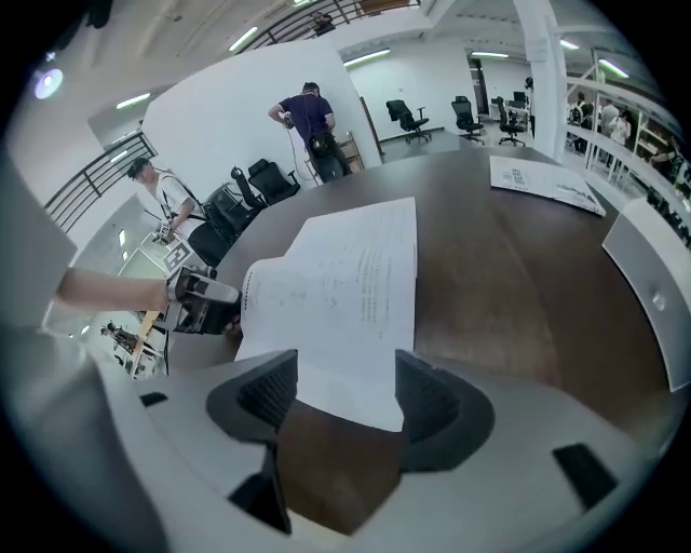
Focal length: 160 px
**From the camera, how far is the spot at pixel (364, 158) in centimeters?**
211 centimeters.

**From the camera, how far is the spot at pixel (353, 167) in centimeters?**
215 centimeters.

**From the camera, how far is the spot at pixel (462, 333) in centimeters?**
13 centimeters.

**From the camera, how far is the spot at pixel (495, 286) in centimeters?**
14 centimeters.

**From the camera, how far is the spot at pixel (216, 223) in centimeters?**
215 centimeters.

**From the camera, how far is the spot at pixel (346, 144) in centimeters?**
190 centimeters.

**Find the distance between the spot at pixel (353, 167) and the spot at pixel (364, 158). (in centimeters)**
23 centimeters.

